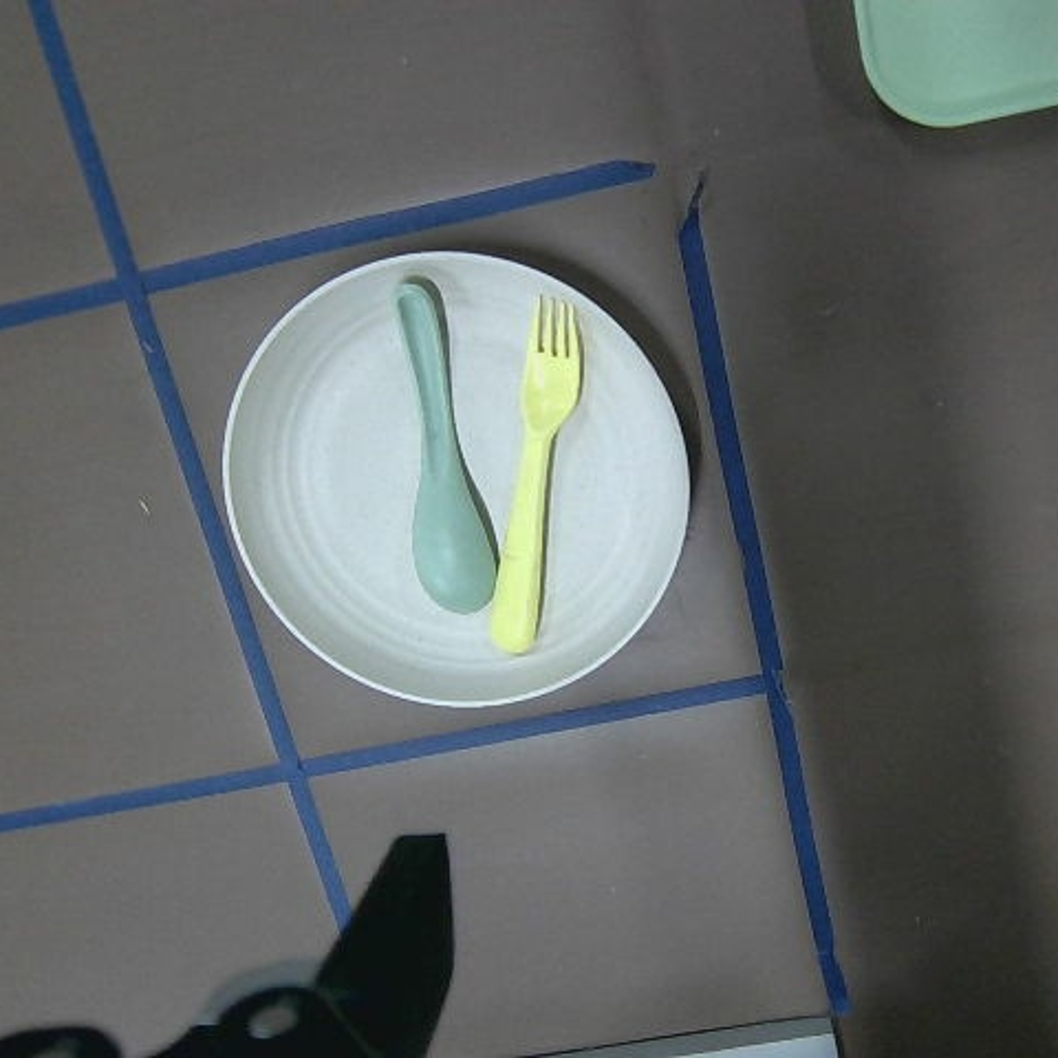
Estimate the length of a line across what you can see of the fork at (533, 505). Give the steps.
Real size ≈ 16.2 cm
Edge pixels: (513, 651), (563, 302)
Size in the image = √((563 − 513)² + (651 − 302)²) = 353 px
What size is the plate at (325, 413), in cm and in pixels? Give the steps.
Real size ≈ 20.7 cm
Edge pixels: (352, 273), (559, 687)
Size in the image = √((559 − 352)² + (687 − 273)²) = 463 px
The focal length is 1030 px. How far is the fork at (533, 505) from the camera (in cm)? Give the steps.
Distance = focal length × real size / size in the image = 1030 × 16.2 / 353 = 47.3 cm
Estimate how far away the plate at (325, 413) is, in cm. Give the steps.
Distance = focal length × real size / size in the image = 1030 × 20.7 / 463 = 46.0 cm
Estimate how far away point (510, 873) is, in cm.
52.9
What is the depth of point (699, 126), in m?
0.424
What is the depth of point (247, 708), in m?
0.507
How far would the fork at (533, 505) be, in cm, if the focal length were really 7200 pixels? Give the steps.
Distance = focal length × real size / size in the image = 7200 × 16.2 / 353 = 330.4 cm
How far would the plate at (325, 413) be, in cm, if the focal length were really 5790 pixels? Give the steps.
Distance = focal length × real size / size in the image = 5790 × 20.7 / 463 = 258.9 cm
